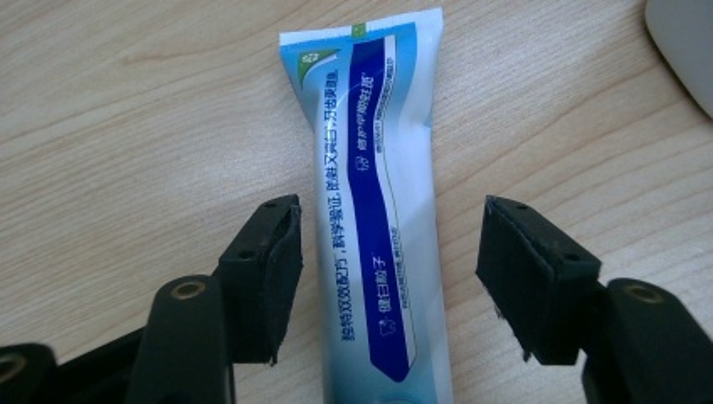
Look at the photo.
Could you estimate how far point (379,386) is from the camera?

9.4 cm

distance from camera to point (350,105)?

10.9 cm

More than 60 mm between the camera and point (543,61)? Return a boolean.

true

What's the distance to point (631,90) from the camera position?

13.3 cm

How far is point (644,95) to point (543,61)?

3.8 cm

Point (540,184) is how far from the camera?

13.1 cm

